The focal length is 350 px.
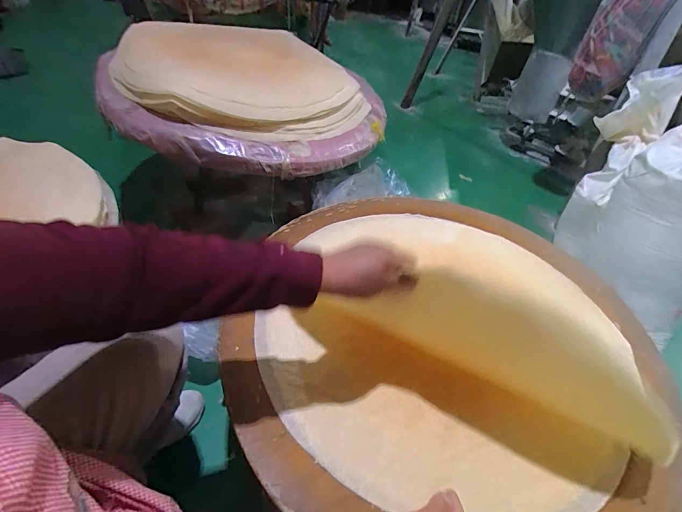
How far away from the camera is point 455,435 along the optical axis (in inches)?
19.73

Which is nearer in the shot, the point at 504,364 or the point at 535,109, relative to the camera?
the point at 504,364

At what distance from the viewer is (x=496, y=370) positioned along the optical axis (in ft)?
1.791

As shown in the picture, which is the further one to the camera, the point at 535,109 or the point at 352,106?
the point at 535,109

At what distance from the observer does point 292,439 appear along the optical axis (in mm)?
477

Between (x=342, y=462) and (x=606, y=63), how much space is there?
4.497 ft

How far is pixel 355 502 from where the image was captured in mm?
434

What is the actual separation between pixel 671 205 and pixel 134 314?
1.204 m

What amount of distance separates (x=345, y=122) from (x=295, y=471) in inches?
32.06

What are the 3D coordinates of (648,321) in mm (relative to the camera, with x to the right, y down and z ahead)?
(874, 185, 1000)

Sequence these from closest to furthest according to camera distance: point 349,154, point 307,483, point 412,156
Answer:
point 307,483, point 349,154, point 412,156

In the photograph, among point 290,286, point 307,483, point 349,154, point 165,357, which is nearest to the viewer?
point 290,286

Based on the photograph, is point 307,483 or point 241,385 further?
point 241,385

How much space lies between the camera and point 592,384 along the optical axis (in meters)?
0.502

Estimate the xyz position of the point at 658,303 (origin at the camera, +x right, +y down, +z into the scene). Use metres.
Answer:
(0.885, 0.133, 0.982)

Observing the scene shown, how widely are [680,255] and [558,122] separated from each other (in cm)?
95.3

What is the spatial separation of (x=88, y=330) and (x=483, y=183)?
1.597 meters

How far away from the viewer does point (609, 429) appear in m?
0.481

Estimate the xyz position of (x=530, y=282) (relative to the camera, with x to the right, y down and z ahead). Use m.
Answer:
(0.387, 0.054, 0.719)

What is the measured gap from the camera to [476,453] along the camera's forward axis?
486 mm

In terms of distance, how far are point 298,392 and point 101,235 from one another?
337 millimetres

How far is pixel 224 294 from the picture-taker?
1.192ft

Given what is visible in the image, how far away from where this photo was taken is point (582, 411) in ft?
1.635
